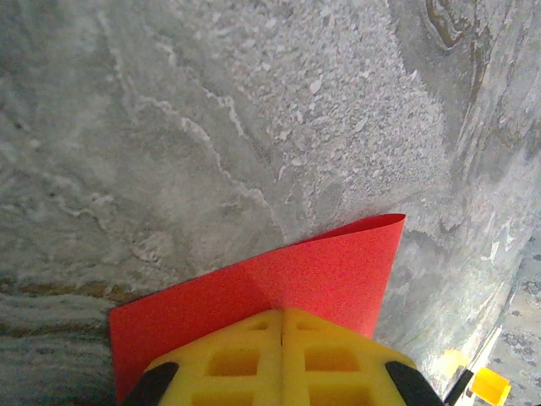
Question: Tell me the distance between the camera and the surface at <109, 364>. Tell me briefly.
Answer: Approximately 6 centimeters.

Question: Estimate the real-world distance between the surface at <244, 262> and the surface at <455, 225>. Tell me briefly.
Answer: Estimated: 16 centimeters.

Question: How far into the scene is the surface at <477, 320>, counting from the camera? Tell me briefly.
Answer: Maybe 37 centimeters.

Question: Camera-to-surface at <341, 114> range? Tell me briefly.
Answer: It's roughly 8 centimeters from the lens.

